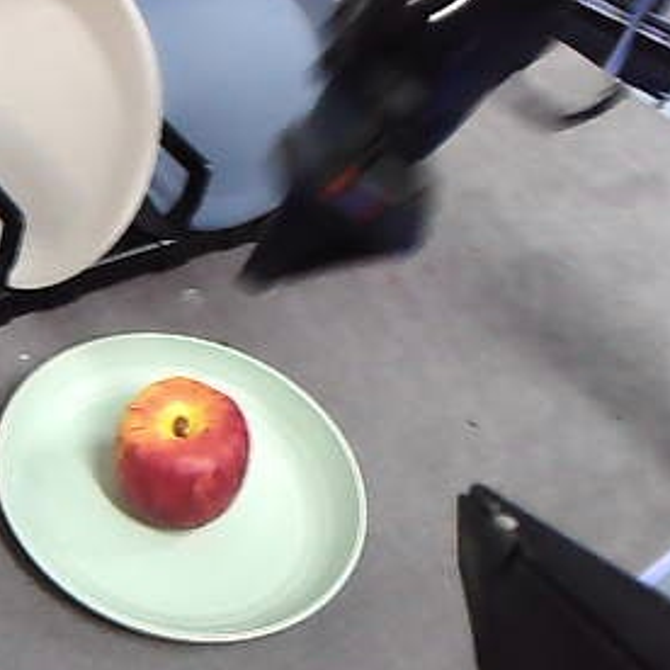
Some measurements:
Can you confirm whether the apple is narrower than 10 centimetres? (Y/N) Y
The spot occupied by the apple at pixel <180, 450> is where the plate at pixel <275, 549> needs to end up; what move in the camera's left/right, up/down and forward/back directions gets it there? left: 4.9 centimetres, then up: 5.8 centimetres, then back: 4.3 centimetres
